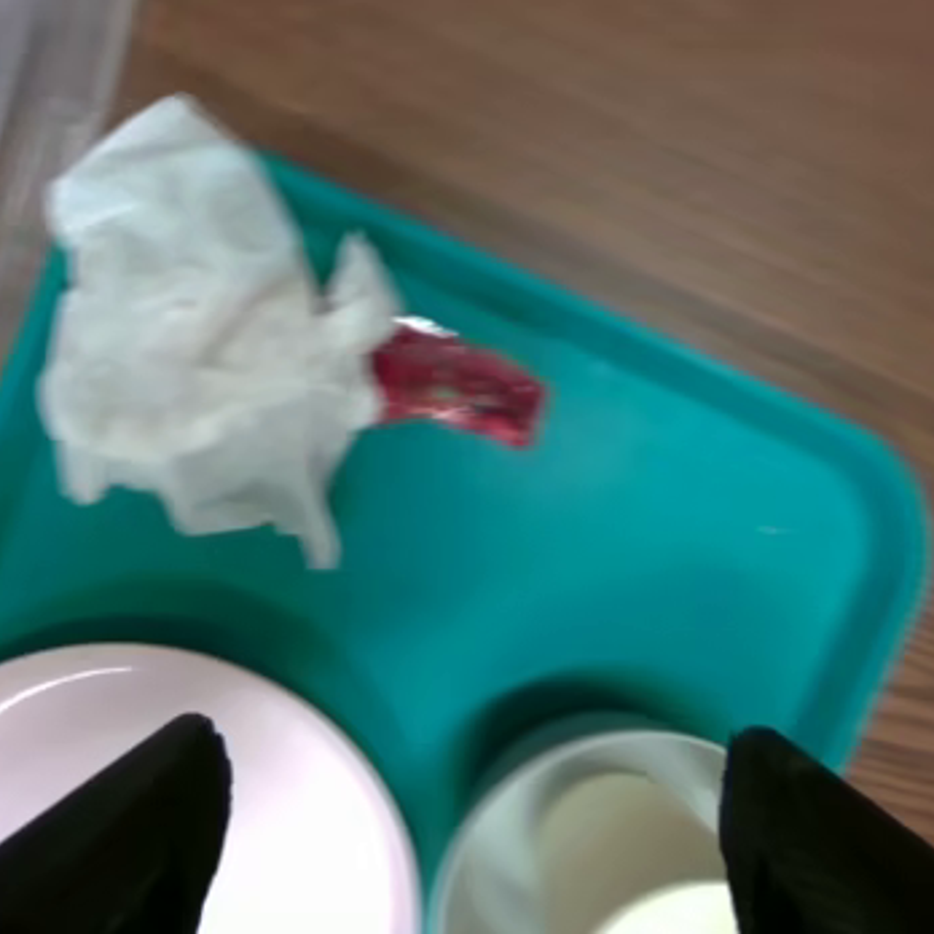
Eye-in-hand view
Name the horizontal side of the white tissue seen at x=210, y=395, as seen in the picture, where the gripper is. right
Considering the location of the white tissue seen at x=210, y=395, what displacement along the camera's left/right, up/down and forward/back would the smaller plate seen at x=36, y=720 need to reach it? right: 64 mm, then up: 103 mm, then back: 25 mm
